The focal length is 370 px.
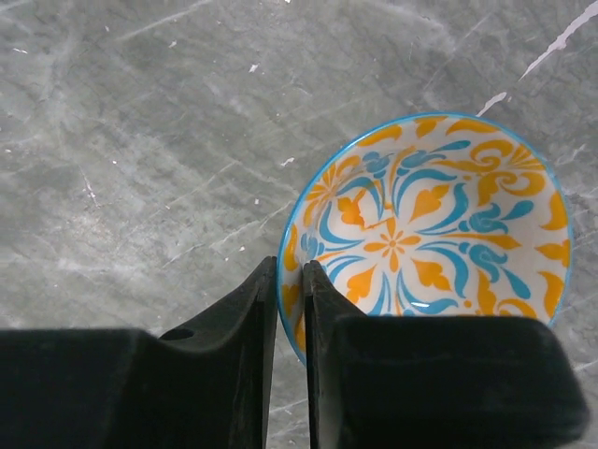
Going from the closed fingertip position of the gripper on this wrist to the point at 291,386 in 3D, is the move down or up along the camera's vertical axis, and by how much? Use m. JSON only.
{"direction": "down", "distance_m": 0.074}

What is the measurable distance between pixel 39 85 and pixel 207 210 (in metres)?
0.094

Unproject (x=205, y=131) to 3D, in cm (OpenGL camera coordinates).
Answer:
(-4.9, 4.4, -17.8)

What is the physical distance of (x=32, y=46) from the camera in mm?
164

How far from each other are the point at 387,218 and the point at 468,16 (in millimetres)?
112

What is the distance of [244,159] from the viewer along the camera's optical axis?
18.2cm

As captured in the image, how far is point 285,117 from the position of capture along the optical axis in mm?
181

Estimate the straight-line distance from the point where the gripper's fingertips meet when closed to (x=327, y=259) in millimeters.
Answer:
27

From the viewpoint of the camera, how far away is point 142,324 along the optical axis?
0.614 ft

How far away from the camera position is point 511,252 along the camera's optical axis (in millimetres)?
162

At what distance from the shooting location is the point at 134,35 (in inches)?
6.60

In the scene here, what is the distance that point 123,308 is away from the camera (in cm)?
18.5

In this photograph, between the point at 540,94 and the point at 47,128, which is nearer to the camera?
the point at 47,128

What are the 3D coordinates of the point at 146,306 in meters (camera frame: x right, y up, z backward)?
(-0.081, -0.043, -0.186)

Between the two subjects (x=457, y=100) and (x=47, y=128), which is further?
(x=457, y=100)

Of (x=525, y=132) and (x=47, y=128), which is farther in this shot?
(x=525, y=132)

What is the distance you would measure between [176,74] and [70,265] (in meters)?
0.106

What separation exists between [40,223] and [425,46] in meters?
0.208

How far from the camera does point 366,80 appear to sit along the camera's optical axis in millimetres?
183

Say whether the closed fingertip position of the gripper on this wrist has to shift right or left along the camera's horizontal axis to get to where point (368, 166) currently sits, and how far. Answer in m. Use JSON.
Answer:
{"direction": "right", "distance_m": 0.031}

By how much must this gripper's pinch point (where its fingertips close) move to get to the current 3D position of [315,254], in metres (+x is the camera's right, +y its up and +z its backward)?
(0.007, 0.002, -0.020)

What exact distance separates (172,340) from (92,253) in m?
0.136

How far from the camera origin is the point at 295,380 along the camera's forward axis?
20.1 centimetres

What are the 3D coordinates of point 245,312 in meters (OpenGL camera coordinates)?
(-0.015, -0.022, -0.089)

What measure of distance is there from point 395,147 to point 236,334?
0.347 ft
